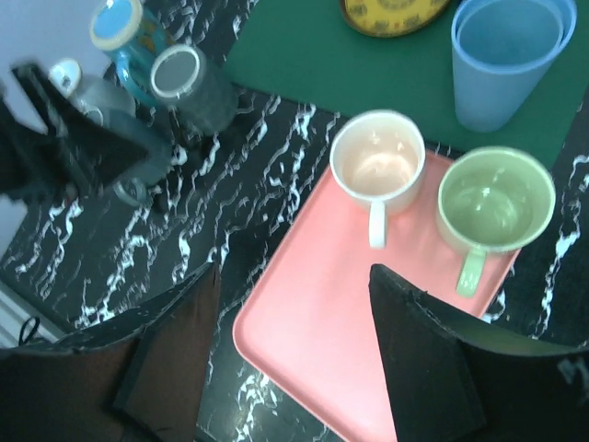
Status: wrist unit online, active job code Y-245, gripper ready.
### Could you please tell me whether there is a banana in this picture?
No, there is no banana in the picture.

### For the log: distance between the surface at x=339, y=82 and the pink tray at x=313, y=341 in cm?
32.3

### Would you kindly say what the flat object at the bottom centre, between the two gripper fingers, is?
A pink tray

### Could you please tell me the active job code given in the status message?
The active job code is Y-245.

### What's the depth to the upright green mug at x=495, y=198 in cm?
36.5

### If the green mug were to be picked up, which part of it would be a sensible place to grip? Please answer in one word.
Handle

